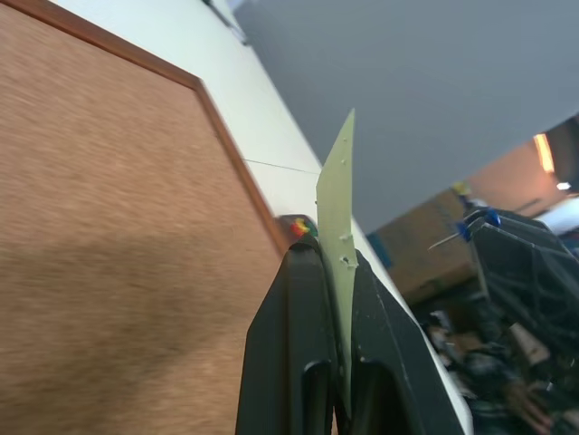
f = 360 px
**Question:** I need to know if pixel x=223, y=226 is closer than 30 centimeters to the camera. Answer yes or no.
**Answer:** yes

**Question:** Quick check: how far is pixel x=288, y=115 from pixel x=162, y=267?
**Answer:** 466 millimeters

